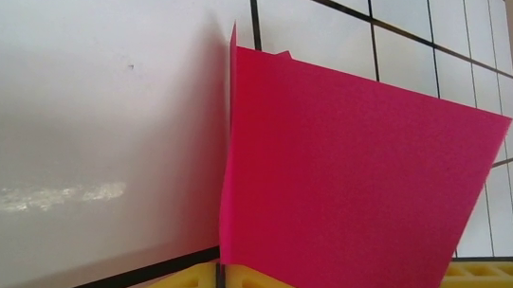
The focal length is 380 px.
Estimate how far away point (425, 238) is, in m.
0.105
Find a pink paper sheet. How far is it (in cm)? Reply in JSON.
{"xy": [355, 173], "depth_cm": 10.6}
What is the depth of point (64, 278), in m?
0.088
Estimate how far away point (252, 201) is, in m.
0.111
